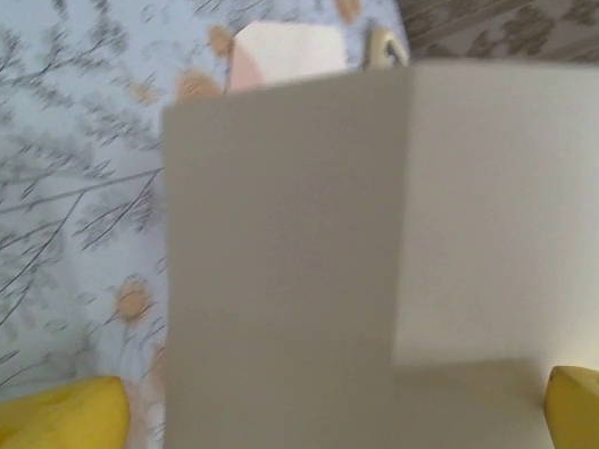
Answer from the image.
> Guess how far the spot at pixel (540, 385) is from the lens. Round it. Reply in plain English.
Roughly 0.09 m from the viewpoint.
> Could you tell me how far apart the envelope at (286, 51) and the spot at pixel (540, 385) really are? Round it. Reply in plain English.
I get 0.31 m.
> Depth estimate for the envelope at (286, 51), please. Round it. Reply in plain English.
Depth: 0.34 m.
